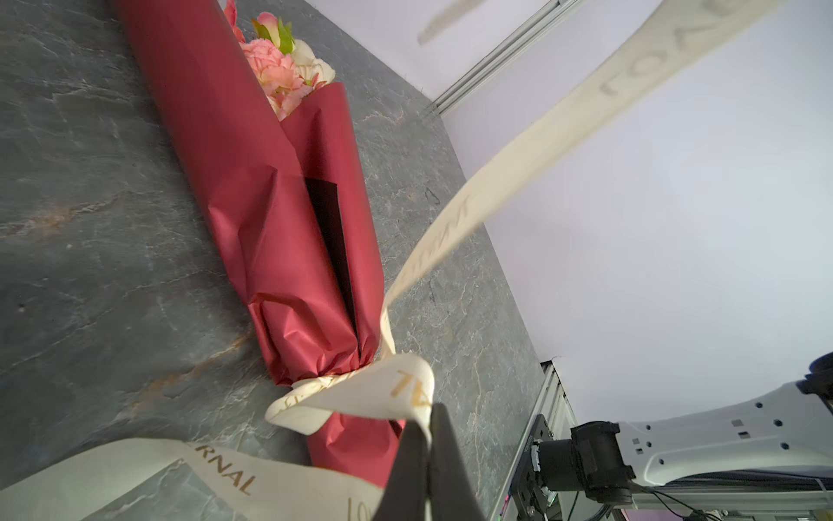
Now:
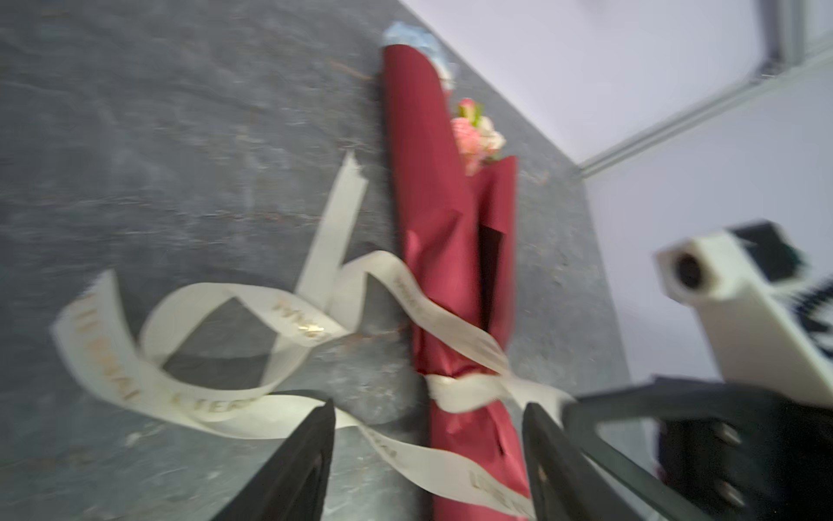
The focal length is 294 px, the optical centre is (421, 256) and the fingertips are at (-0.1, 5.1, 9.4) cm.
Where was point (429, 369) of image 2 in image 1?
[292, 375]
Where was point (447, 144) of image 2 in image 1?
[235, 74]
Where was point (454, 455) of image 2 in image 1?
[332, 474]
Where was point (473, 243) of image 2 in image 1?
[304, 205]
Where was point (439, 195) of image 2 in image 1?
[240, 149]
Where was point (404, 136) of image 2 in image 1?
[159, 67]
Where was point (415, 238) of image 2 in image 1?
[223, 217]
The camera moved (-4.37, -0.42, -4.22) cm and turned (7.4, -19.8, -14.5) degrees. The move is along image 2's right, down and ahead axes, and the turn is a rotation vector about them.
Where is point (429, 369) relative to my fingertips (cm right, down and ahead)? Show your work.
Same point in image 1: (292, 375)
Lens distortion: small
Without the rotation = (292, 375) rotated by (-7.4, 19.8, 14.5) degrees = (368, 384)
Parallax in x = 368 - 429 = -61 px
Pixels from centre = 368 - 421 = -53 px
Depth = (focal length * move right - pixels from centre * move ahead) / parallax = (294 * (-4.37) - (-53) * (-4.22)) / (-61) = (-1284.78 - 223.66) / (-61) = -1508.44 / (-61) = 24.7 cm
Right of the camera ~ 0.7 cm
Down from the camera ~ 8.8 cm
Offset = (right, down, depth) - fingertips = (0.7, 8.8, 24.7) - (-0.1, 5.1, 9.4) = (0.8, 3.7, 15.3) cm
Between the fingers? no
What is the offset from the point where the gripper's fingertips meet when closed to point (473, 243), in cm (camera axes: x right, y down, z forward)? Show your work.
Same point in image 1: (304, 205)
Lens distortion: small
Without the rotation = (304, 205) rotated by (-7.4, 19.8, 14.5) degrees = (422, 232)
Parallax in x = 422 - 473 = -51 px
Pixels from centre = 422 - 421 = 1 px
Depth = (focal length * move right - pixels from centre * move ahead) / parallax = (294 * (-4.37) - 1 * (-4.22)) / (-51) = (-1284.78 - (-4.22)) / (-51) = -1280.56 / (-51) = 25.1 cm
Right of the camera = (x - centre x) * depth / focal length = (473 - 421) * 25.1 / 294 = 4.4 cm
Down from the camera = (y - centre y) * depth / focal length = (243 - 256) * 25.1 / 294 = -1.1 cm
Offset = (right, down, depth) - fingertips = (4.4, -1.1, 25.1) - (-0.1, 5.1, 9.4) = (4.5, -6.2, 15.7) cm
Between the fingers? no
